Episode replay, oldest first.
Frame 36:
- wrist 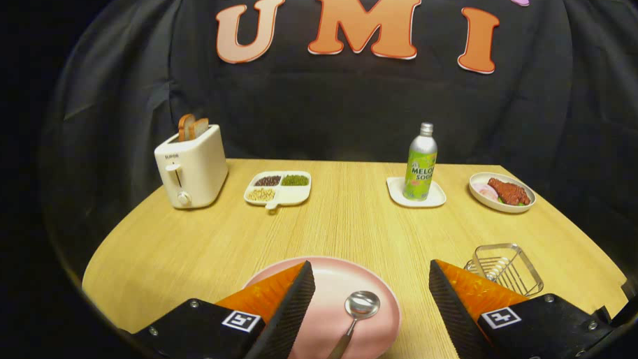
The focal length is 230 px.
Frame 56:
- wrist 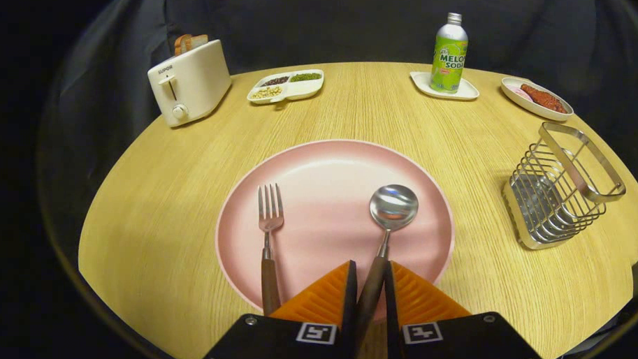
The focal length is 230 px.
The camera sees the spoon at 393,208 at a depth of 0.192 meters.
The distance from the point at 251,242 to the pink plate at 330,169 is 0.121 meters.
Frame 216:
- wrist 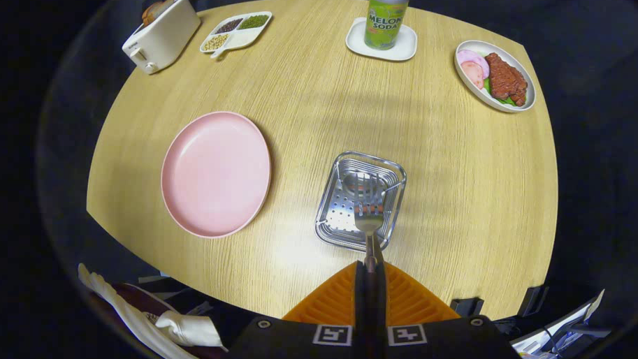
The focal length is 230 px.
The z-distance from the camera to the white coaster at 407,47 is 0.336 meters.
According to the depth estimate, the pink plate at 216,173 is 0.334 meters from the camera.
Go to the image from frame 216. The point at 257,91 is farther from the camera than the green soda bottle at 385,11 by 0.120 meters.
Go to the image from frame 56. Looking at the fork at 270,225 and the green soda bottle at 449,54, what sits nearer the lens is the fork.
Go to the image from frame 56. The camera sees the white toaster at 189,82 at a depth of 0.347 meters.
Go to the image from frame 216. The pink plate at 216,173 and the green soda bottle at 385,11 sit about 0.379 meters from each other.
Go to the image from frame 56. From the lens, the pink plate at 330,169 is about 0.249 meters away.
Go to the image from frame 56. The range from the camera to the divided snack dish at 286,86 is 0.426 meters.
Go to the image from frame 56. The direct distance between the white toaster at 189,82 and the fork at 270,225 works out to 0.358 meters.
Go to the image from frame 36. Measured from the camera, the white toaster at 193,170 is 0.443 meters away.
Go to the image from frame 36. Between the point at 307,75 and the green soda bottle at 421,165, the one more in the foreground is the green soda bottle at 421,165.
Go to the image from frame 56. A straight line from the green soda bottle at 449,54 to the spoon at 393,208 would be 0.336 meters long.
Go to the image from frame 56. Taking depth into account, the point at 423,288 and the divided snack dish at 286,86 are 0.449 meters apart.
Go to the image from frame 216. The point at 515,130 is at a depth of 0.286 meters.
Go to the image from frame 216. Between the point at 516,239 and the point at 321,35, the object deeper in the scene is the point at 321,35.
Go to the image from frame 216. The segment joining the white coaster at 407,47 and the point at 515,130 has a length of 0.271 meters.
